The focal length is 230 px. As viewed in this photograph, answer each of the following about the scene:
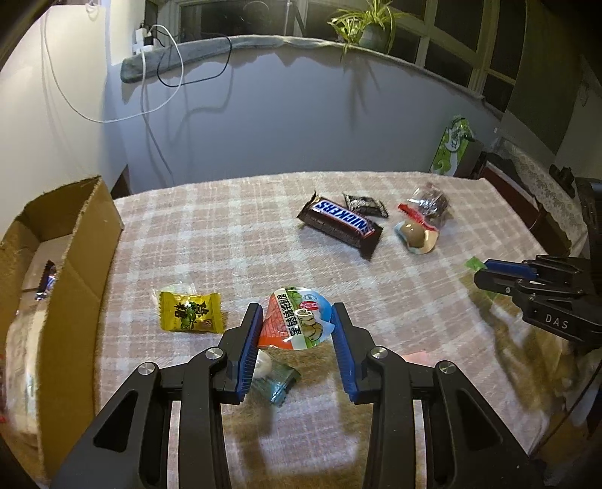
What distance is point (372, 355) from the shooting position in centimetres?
7.5

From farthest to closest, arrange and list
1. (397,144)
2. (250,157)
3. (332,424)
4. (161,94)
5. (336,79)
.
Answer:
1. (397,144)
2. (250,157)
3. (336,79)
4. (161,94)
5. (332,424)

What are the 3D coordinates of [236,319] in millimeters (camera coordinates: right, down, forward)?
(-41, 49, 151)

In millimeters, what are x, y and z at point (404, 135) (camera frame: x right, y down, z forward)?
(398, -417, 707)

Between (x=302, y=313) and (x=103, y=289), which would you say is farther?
(x=103, y=289)

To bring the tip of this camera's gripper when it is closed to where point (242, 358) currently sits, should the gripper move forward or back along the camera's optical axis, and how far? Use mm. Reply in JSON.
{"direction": "back", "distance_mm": 53}

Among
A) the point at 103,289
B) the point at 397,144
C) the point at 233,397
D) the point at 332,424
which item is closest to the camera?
the point at 233,397

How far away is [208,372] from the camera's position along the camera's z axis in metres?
0.07

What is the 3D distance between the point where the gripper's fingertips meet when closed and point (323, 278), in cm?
5.5

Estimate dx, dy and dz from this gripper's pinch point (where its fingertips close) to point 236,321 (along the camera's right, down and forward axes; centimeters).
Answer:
(-4.1, 1.5, 2.0)

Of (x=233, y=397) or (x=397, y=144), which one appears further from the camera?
(x=397, y=144)

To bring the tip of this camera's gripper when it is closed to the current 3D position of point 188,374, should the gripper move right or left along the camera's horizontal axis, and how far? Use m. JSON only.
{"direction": "left", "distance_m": 0.036}

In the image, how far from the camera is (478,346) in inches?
5.56

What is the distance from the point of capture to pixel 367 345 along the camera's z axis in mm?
85

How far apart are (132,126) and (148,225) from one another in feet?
1.69

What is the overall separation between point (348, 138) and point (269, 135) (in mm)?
260

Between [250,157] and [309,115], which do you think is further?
[250,157]

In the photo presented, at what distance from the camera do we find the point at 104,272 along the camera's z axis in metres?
0.15

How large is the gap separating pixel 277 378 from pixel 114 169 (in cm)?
65.3

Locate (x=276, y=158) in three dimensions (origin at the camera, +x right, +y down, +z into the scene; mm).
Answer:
(-61, -284, 680)

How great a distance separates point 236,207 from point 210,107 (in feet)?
1.55

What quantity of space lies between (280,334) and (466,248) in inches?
9.60

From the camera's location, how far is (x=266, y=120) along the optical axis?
22.91 inches

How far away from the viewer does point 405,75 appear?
0.53 meters

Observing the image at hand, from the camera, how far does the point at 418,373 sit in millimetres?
68

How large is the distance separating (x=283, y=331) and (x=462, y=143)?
3.056ft

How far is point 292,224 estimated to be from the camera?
0.22m
